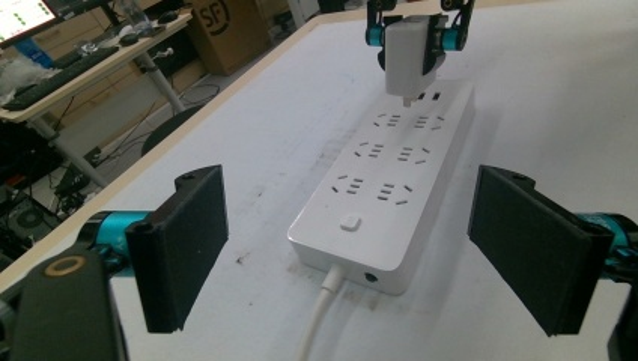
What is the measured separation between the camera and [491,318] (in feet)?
0.609

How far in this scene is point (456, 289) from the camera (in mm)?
203

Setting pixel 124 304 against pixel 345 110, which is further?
pixel 345 110

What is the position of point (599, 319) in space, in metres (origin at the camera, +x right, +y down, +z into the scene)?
(0.147, 0.073, 0.170)

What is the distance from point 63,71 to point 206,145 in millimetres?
1209

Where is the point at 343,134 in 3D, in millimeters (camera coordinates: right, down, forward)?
(27, -50, 358)

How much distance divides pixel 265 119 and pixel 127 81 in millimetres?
2211

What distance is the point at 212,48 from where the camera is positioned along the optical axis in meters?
2.404

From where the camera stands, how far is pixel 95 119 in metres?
1.625

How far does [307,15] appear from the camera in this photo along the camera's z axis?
2221 millimetres

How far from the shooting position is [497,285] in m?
0.198

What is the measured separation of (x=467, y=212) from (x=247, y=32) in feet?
8.808

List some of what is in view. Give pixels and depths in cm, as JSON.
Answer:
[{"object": "white USB charger", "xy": [410, 51], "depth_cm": 23.2}, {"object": "white power strip", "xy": [391, 187], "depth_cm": 24.1}]

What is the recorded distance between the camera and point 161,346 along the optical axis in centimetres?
23.6

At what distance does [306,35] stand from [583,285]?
2.176 ft

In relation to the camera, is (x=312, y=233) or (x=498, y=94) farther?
(x=498, y=94)

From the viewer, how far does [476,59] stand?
0.388 meters

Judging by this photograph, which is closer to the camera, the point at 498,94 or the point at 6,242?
the point at 498,94
